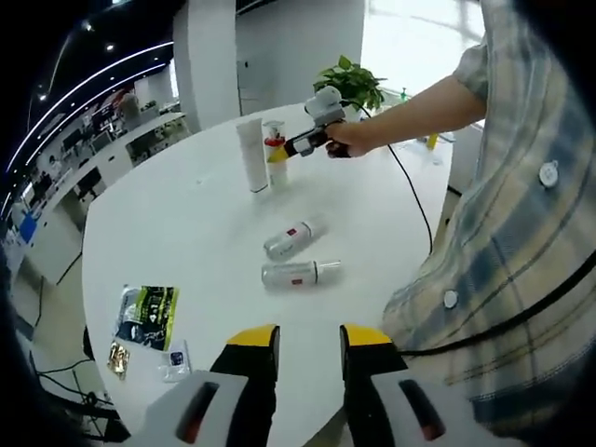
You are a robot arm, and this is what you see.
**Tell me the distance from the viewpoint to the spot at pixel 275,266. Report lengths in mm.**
293 mm

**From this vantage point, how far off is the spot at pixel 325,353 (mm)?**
230 mm

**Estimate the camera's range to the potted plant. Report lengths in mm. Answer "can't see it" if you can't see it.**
716 mm

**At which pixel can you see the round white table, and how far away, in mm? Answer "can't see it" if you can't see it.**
177,223, 388 mm

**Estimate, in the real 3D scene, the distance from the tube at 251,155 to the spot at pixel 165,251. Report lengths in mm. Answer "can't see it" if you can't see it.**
269 mm

